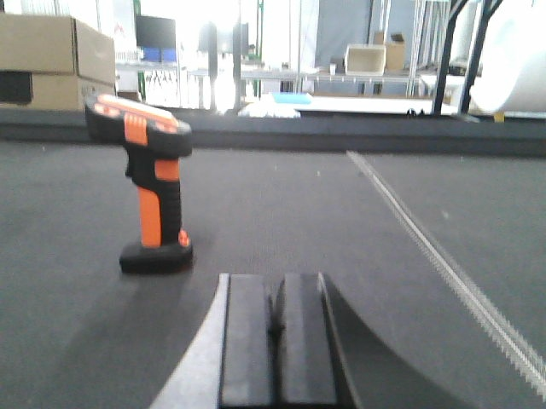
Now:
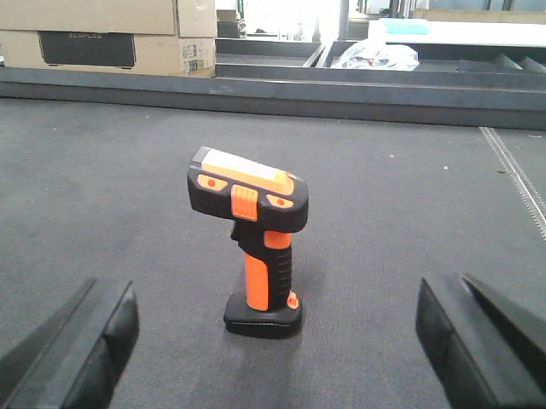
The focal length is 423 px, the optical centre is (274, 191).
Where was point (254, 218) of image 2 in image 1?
[145, 142]
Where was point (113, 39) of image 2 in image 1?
[10, 77]
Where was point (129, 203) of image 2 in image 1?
[23, 203]
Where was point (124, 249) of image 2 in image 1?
[18, 231]
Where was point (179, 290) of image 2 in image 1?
[76, 253]
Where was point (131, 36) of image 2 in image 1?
[29, 74]
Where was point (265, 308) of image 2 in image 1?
[158, 243]
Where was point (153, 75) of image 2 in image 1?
[51, 110]
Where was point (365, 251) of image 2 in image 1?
[250, 221]
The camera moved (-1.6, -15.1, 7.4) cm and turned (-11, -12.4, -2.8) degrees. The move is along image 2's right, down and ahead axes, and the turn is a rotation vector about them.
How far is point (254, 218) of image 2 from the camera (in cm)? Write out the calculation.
In image 1: (145, 142)
Lens distortion: small
Without the rotation = (145, 142) rotated by (11, 12.4, 2.8) degrees = (242, 56)
Parallax in y = 56 - 218 = -162 px
Pixels from centre = 56 - 191 = -135 px
Depth = (focal length · move down - pixels from centre · move ahead) / parallax = (423 · (-15.1) - (-135) · 7.4) / (-162) = (-6387.3 - (-999)) / (-162) = -5388.3 / (-162) = 33.3 cm
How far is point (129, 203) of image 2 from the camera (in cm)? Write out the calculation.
In image 1: (23, 203)
Lens distortion: small
Without the rotation = (23, 203) rotated by (11, 12.4, 2.8) degrees = (133, 114)
Parallax in y = 114 - 203 = -89 px
Pixels from centre = 114 - 191 = -77 px
Depth = (focal length · move down - pixels from centre · move ahead) / parallax = (423 · (-15.1) - (-77) · 7.4) / (-89) = (-6387.3 - (-569.8)) / (-89) = -5817.5 / (-89) = 65.4 cm
